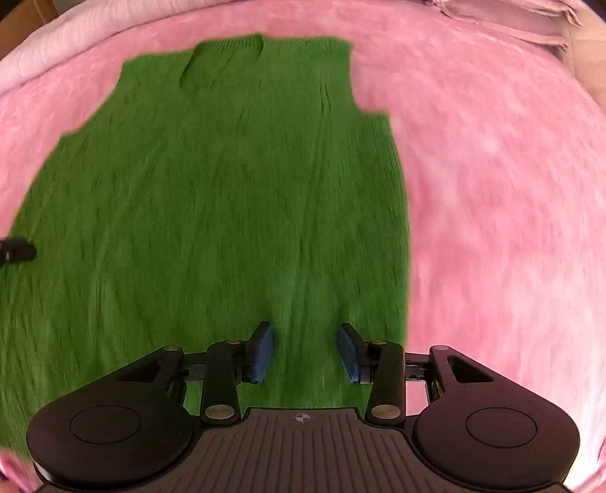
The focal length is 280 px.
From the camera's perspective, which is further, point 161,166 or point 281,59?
point 281,59

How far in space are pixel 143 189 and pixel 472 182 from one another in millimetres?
293

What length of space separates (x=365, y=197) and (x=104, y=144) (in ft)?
0.928

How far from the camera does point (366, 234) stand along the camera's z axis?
19.0 cm

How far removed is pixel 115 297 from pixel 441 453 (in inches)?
8.34

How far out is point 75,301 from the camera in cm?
17.4

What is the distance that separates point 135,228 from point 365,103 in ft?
0.828

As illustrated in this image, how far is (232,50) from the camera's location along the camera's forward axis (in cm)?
29.2

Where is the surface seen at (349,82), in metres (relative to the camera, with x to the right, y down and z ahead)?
(0.050, -0.194, 0.256)

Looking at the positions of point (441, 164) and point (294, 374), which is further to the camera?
point (441, 164)

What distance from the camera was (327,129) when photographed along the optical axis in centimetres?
22.7

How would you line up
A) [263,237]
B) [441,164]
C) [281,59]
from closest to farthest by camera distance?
[263,237]
[441,164]
[281,59]

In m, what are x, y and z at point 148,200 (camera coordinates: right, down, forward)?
(-0.127, -0.054, 0.206)

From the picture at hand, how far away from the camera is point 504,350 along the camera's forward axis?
0.166 meters

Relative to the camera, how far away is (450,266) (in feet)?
0.626

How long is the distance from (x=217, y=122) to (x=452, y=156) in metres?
0.226

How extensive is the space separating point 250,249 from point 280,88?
0.183 metres

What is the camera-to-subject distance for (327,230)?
0.191 meters

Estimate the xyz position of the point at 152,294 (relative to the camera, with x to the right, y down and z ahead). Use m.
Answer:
(-0.104, 0.020, 0.178)

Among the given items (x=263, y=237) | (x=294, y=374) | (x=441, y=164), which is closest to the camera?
(x=294, y=374)

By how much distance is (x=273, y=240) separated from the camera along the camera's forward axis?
0.190 meters

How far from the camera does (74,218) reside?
205mm

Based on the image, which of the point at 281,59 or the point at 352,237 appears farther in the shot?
the point at 281,59
